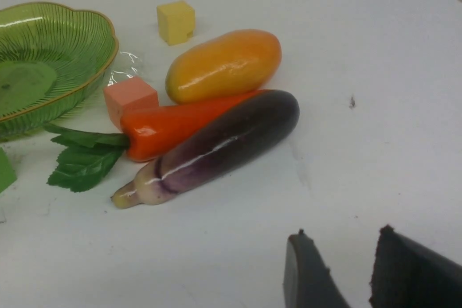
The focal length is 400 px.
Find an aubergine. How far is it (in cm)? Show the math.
Location: (254, 125)
Edges: (120, 208), (296, 100)
Span in the image = sqrt((296 - 120)**2 + (208 - 100)**2) = 206 px
Physical span ~ 16.4 cm
Depth = focal length * physical span / span in the image = 400 * 16.4 / 206 = 31.8 cm
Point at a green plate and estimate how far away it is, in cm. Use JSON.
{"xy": [41, 44], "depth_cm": 48.3}
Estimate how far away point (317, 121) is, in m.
0.355
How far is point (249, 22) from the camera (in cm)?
51.6
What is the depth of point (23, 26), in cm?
48.3
